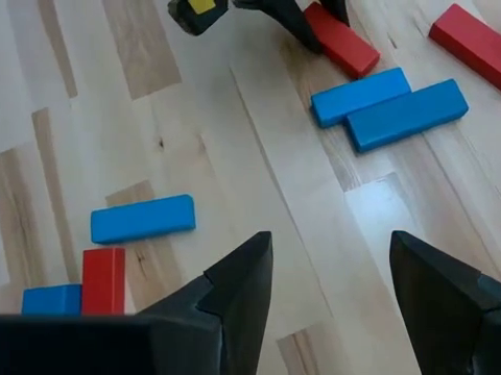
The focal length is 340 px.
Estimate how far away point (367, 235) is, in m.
0.25
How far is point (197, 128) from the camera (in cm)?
28.1
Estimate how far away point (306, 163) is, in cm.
26.9
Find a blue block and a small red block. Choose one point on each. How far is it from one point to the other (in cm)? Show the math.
Blue block: pixel (422, 109), depth ≈ 25.9 cm
Small red block: pixel (482, 48), depth ≈ 26.9 cm
Offset across the image ≈ 7.4 cm
Depth offset = 26.9 - 25.9 = 1.0 cm
Total distance = sqrt(offset across the image^2 + depth offset^2) = sqrt(7.4^2 + 1.0^2) = 7.5 cm
